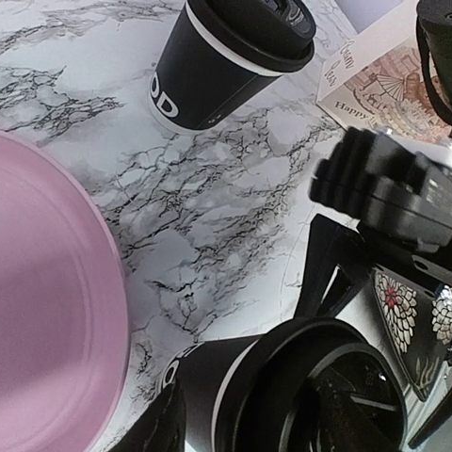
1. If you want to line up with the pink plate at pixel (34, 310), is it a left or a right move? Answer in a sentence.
Relative to my fingers, the pink plate at pixel (34, 310) is on my left.
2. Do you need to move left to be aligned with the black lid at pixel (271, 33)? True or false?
false
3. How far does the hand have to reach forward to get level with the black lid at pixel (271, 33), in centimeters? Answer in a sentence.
The forward distance from the fingertips along the tool axis to the black lid at pixel (271, 33) is 10.9 centimeters.
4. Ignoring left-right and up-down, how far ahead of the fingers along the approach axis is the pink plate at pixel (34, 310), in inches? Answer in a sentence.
The approach-axis offset between the TCP and the pink plate at pixel (34, 310) is 2.0 inches.
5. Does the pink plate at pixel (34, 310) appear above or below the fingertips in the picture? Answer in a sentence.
The pink plate at pixel (34, 310) appears above the fingertips in the picture.
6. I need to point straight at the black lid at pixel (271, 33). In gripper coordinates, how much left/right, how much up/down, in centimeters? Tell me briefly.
You'd move 1.0 centimeters to the right and 12.1 centimeters up.
